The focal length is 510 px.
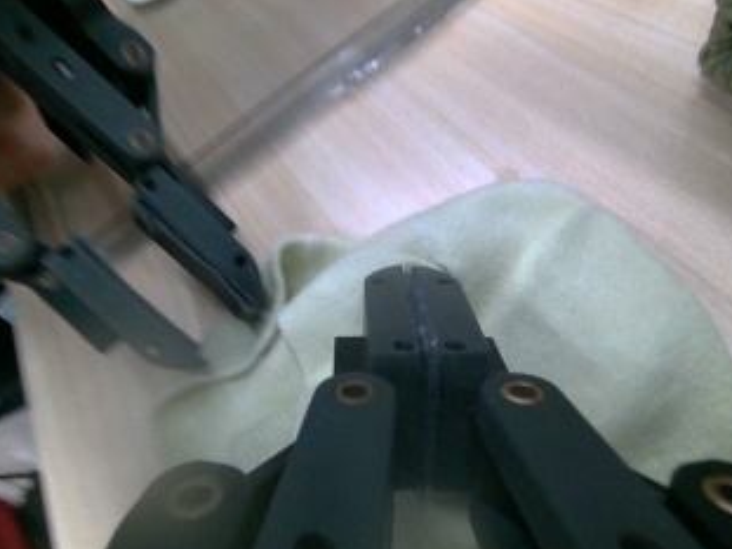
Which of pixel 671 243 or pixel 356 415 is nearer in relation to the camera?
pixel 356 415

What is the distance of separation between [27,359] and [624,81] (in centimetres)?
19.7

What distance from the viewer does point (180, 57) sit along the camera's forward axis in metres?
0.215

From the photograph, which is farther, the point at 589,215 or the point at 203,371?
the point at 203,371

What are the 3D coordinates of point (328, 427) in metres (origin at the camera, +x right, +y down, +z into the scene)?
(-0.005, 0.019, 0.062)

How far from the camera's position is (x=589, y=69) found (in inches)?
5.52

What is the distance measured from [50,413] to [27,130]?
0.086 meters

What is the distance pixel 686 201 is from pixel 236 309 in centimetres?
10.7

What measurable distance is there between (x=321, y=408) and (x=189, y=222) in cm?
7.4

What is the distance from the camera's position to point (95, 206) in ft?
0.609

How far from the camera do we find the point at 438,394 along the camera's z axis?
78 mm

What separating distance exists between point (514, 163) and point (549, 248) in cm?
4.7

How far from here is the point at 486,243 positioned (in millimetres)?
101

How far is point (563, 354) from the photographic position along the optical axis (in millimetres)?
88

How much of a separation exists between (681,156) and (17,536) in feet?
0.869

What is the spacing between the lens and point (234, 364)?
13.2 centimetres

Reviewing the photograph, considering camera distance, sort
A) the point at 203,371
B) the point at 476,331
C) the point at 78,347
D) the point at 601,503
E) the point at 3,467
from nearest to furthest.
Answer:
the point at 601,503, the point at 476,331, the point at 203,371, the point at 78,347, the point at 3,467

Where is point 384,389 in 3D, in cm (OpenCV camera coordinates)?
(0.2, 1.5, 6.8)

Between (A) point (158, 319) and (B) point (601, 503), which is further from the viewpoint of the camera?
(A) point (158, 319)

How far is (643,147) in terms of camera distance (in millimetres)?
124

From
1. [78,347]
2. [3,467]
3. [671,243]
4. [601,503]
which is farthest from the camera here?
[3,467]

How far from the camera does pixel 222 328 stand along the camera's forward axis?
0.464 feet

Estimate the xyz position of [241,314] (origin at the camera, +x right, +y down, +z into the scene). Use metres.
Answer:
(-0.031, 0.010, 0.126)
